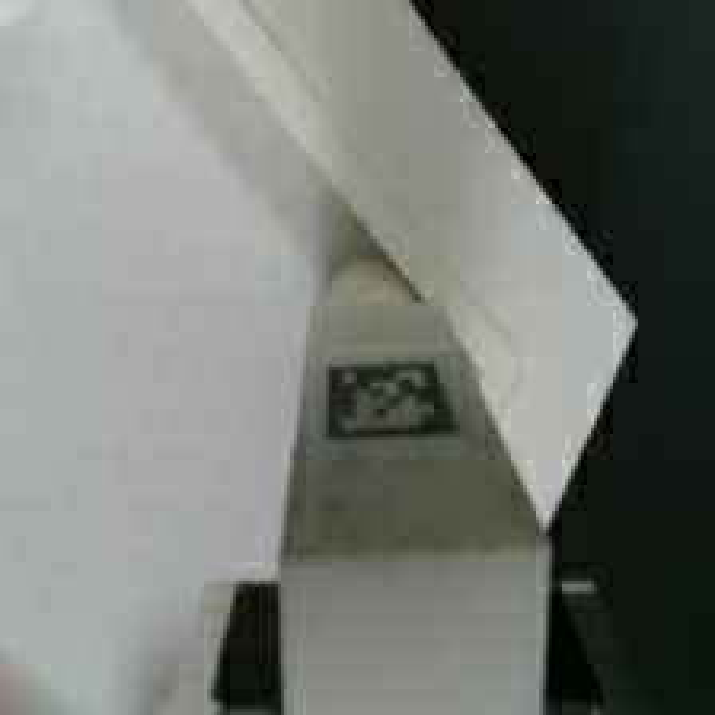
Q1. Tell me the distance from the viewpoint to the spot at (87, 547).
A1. Depth: 0.150 metres.

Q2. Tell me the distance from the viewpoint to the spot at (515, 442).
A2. Depth: 0.127 metres.

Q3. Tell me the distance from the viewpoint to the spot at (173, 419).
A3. Depth: 0.146 metres.

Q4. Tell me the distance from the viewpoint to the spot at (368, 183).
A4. Depth: 0.115 metres.

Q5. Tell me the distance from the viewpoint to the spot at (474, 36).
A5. Depth: 0.137 metres.

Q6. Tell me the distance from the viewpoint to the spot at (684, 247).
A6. Depth: 0.150 metres.

